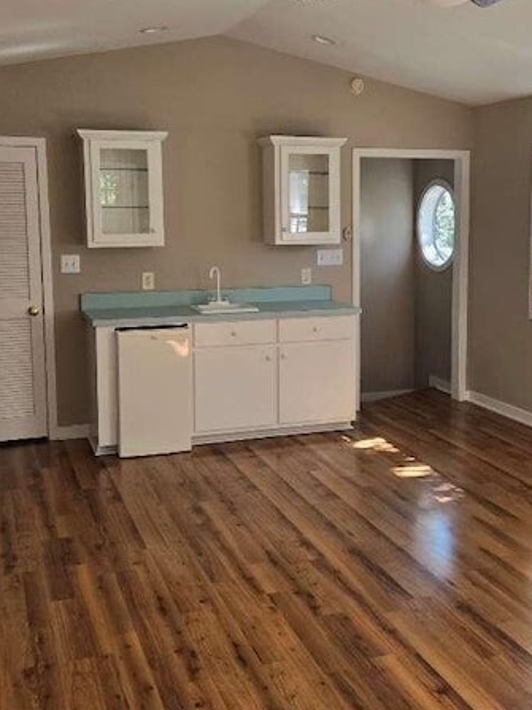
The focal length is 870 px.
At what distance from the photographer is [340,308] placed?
239 inches

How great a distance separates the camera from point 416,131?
6.60 metres

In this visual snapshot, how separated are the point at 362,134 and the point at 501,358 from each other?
2.02 metres

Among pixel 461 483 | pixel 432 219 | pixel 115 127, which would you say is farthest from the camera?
pixel 432 219

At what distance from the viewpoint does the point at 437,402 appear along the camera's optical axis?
7.06 meters

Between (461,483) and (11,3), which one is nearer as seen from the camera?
(11,3)

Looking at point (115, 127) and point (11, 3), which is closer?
point (11, 3)

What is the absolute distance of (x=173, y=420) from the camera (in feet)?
18.7

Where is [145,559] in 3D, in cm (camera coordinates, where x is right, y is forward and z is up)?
(-55, 409, -93)

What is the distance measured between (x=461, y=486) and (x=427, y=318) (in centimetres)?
316

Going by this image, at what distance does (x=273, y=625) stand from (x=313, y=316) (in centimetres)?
285

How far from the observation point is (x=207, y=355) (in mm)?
5769

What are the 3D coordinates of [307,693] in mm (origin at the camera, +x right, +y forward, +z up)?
(142, 2958, -1124)

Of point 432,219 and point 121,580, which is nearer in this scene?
point 121,580

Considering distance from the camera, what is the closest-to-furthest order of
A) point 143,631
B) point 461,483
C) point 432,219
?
point 143,631 < point 461,483 < point 432,219

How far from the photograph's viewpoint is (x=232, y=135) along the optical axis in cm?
621

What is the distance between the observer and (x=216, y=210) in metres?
6.23

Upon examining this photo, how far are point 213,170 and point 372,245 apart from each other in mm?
2253

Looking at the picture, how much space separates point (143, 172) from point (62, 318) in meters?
1.13

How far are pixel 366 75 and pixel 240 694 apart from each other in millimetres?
4795

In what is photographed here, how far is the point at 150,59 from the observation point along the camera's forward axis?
19.5ft

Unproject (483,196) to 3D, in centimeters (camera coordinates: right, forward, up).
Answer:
(172, 667, 125)

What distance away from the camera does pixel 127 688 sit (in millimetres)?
3031
